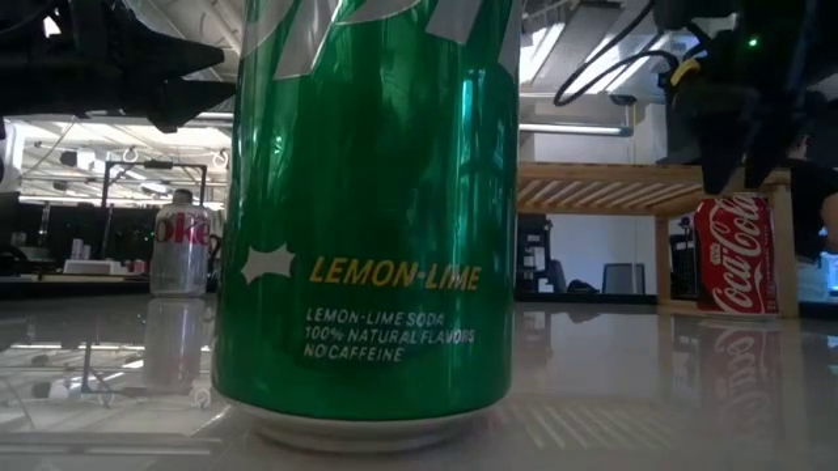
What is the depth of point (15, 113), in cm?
38.8
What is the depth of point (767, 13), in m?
0.366
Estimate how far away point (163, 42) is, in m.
0.376
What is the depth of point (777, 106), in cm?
42.5
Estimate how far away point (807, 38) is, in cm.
36.8
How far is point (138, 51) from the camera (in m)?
0.370
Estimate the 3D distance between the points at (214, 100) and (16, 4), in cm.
17.0
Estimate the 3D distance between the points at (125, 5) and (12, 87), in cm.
12.6
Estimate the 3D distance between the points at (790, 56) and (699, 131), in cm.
8.8
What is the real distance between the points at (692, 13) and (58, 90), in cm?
55.8
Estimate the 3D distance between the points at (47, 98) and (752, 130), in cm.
61.4
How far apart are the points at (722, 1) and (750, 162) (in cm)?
17.7
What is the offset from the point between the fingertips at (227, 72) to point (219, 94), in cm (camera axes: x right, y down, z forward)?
-2.2, 1.3, 3.0
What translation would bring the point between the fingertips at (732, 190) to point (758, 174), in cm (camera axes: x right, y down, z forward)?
3.5, -1.7, 1.1
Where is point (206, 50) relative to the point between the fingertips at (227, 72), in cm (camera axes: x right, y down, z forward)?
0.0, -0.4, -4.3
